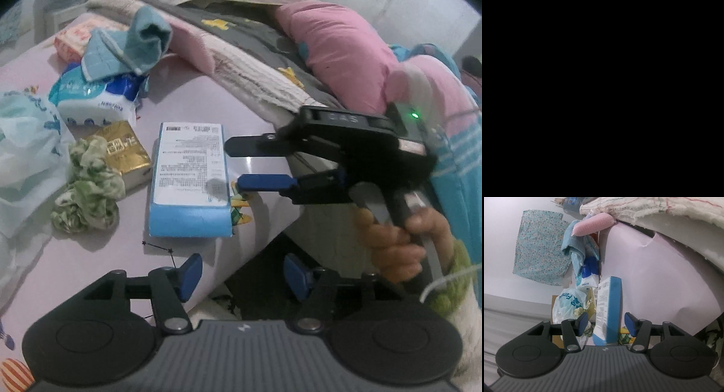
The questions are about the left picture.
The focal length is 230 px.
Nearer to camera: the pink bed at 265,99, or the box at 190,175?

In the depth comparison of the pink bed at 265,99 and the box at 190,175, the closer one is the box.

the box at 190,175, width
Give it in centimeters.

Measured across, the box at 190,175 comes to 7cm.

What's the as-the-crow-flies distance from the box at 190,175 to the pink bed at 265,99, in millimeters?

A straight line from the box at 190,175 to the pink bed at 265,99 would be 193mm long.

